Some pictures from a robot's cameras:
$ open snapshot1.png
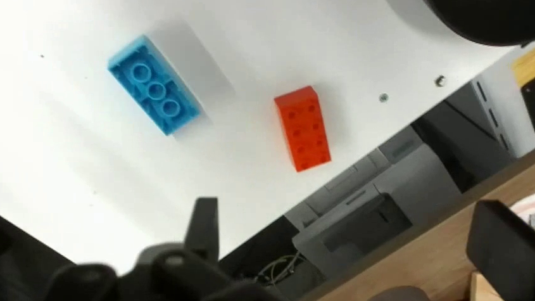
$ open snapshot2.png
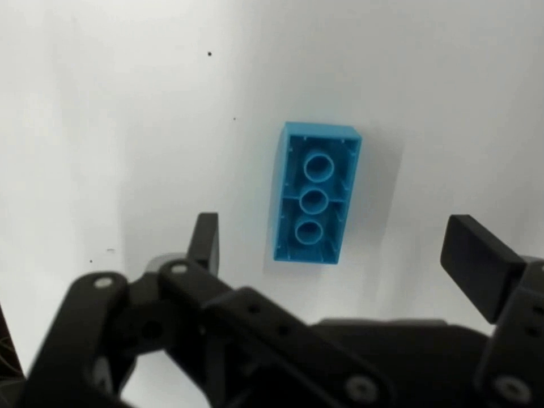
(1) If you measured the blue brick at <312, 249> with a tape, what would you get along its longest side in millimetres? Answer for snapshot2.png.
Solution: approx. 68 mm
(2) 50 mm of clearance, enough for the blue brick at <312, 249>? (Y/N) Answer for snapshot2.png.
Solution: Y
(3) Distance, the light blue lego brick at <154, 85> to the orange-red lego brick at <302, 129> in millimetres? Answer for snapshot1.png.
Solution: approx. 118 mm
